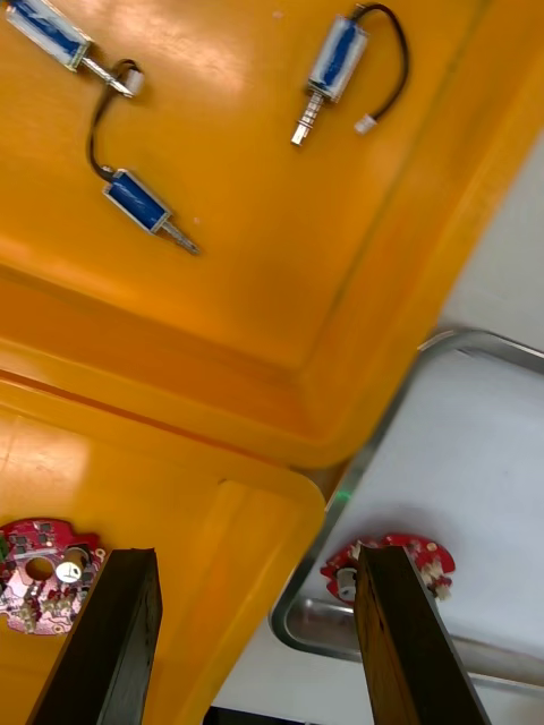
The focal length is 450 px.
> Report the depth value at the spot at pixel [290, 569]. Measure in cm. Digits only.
23.5
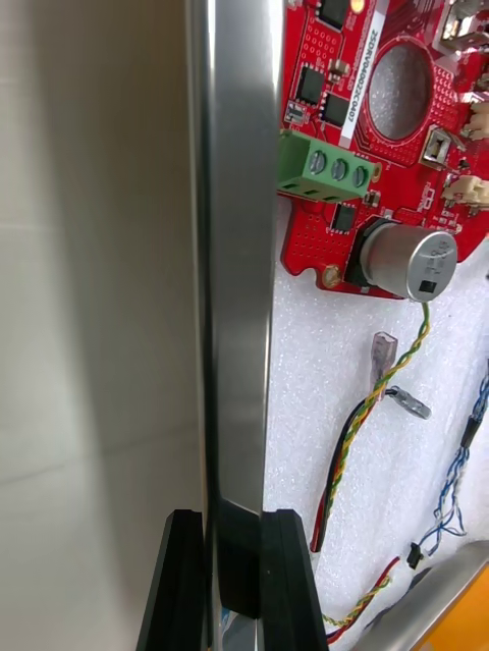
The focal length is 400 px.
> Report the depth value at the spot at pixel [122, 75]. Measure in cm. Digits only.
8.9
